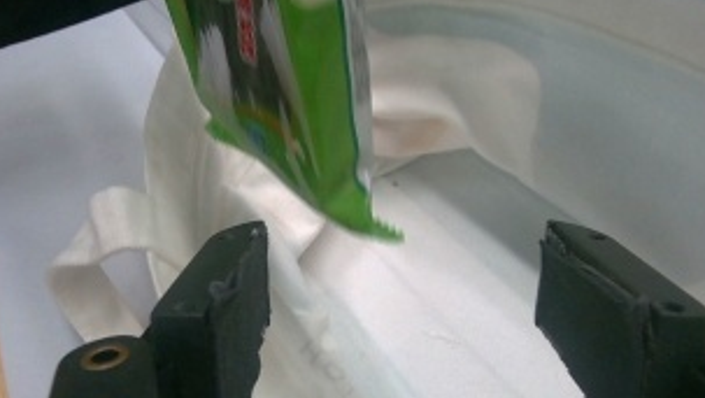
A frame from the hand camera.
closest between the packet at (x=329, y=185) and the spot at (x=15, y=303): packet at (x=329, y=185)
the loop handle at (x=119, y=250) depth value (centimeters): 16.9
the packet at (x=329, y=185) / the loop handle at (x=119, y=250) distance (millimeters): 89
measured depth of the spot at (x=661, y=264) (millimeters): 209
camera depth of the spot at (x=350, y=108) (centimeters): 11.4
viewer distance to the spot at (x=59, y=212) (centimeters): 31.5
